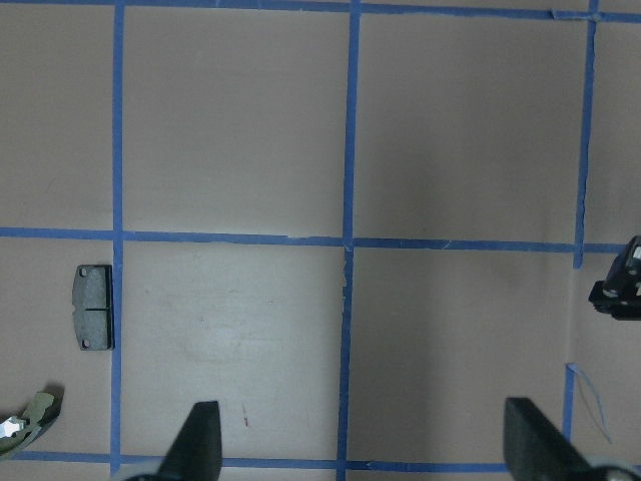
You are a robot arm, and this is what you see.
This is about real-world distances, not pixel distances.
the spot at (228, 303) → the spot at (464, 315) length: 24.8 cm.
d(the spot at (567, 36), the spot at (83, 78)): 49.8 cm.
3D distance between the spot at (60, 203) and the spot at (552, 263): 51.7 cm.
camera-to-spot at (228, 303) distance: 48.8 cm.
